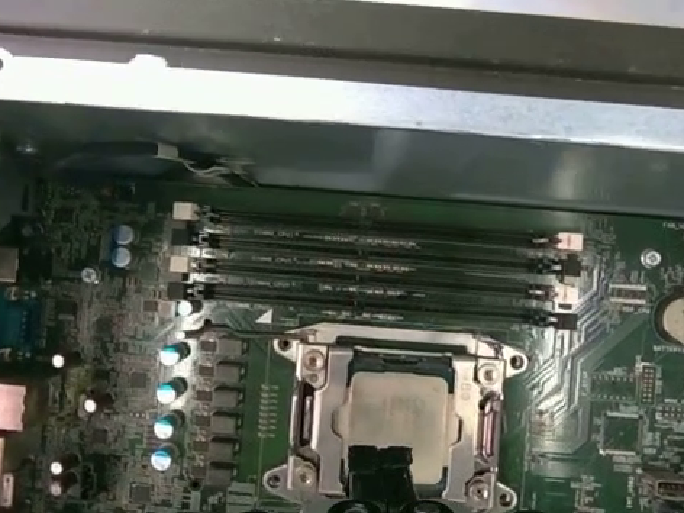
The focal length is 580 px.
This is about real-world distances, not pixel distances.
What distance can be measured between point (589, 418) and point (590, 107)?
183 millimetres

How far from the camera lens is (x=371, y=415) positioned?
0.226m

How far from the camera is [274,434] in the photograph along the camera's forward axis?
23.3cm

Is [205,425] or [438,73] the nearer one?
[438,73]

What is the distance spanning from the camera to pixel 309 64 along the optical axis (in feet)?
0.282

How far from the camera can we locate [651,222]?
23.4cm

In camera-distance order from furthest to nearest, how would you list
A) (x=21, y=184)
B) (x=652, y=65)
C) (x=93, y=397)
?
(x=93, y=397) > (x=21, y=184) > (x=652, y=65)

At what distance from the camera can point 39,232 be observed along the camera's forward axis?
234 mm

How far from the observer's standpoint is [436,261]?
0.764 feet

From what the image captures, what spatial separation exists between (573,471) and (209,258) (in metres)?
0.171

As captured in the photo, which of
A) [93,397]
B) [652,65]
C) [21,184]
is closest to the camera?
[652,65]

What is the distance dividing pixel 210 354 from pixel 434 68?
0.576ft

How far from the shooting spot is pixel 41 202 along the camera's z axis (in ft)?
0.771

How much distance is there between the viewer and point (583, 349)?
0.768 feet

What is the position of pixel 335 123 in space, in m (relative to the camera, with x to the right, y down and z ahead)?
(-0.001, -0.020, 0.087)

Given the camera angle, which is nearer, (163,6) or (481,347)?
(163,6)

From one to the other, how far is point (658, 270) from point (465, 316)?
8.2cm

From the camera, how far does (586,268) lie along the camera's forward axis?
23.5cm

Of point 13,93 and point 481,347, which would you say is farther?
point 481,347

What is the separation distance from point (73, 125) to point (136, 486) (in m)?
0.149

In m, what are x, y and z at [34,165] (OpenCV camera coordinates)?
(-0.103, -0.030, 0.191)

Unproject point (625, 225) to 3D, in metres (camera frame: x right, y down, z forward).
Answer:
(0.116, -0.013, 0.234)

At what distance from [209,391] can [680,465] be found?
7.65 inches
